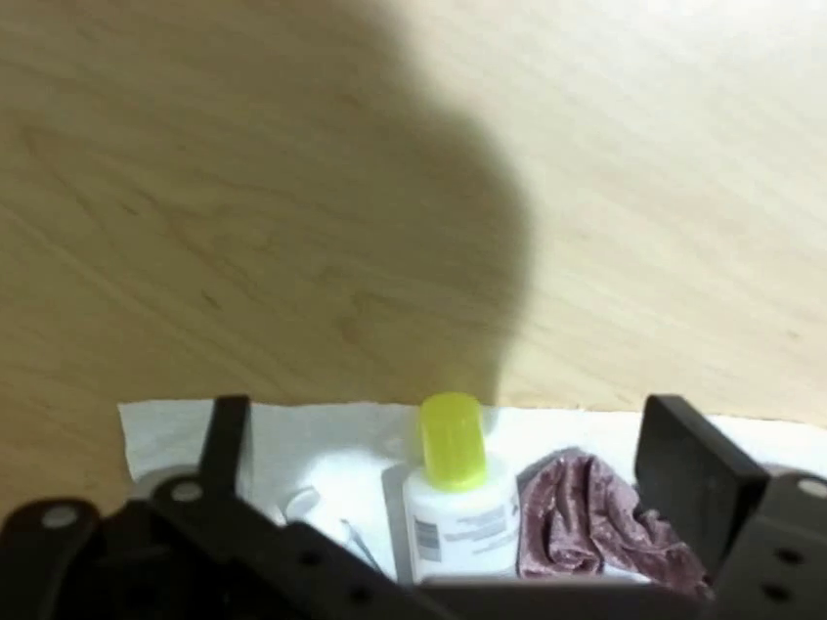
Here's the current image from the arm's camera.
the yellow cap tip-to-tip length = 34 mm
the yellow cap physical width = 21 mm
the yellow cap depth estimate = 247 mm
